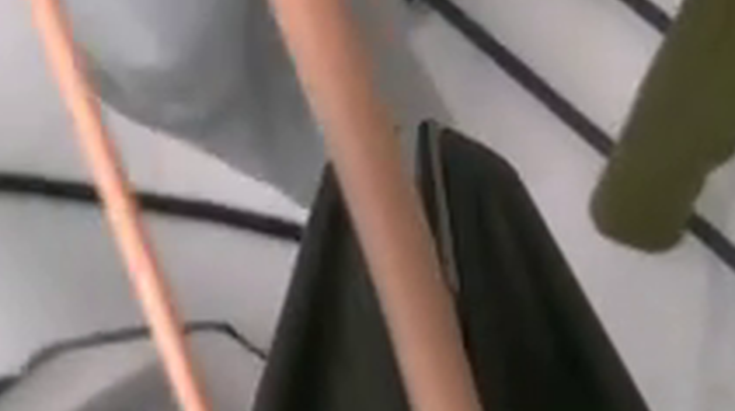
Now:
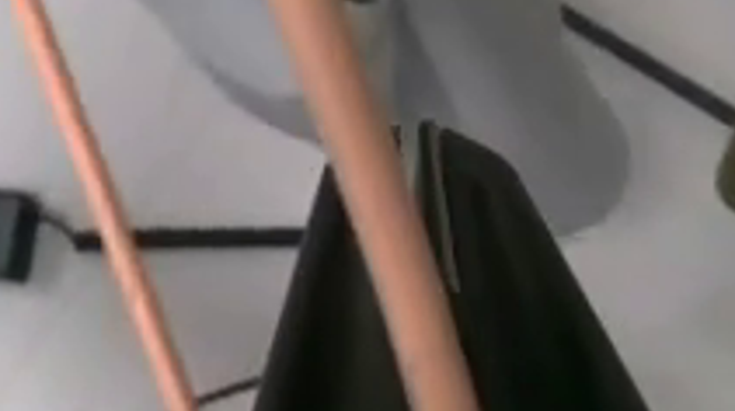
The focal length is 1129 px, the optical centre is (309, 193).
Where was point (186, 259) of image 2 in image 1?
[72, 211]
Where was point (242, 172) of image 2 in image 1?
[140, 138]
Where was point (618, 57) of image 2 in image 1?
[520, 83]
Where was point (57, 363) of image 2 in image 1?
out of view
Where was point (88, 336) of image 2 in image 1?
out of view
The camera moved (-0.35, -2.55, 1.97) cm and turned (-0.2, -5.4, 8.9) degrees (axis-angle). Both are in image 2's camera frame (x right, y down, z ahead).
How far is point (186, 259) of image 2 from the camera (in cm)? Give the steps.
In image 1: (72, 211)
Lens distortion: small
With the camera's turn undone = (72, 211) rotated by (0.2, 5.4, -8.9) degrees = (186, 235)
Shift in y = 235 - 259 = -24 px
Pixels from centre = 235 - 193 = 42 px
Depth = (focal length × move down - pixels from centre × move ahead) / shift = (1129 × (-2.55) - 42 × 1.97) / (-24) = (-2878.95 - 82.74) / (-24) = -2961.69 / (-24) = 123.4 cm
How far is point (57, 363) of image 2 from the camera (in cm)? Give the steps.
In image 1: out of view, so can't triangulate
Depth ≈ 122.2 cm
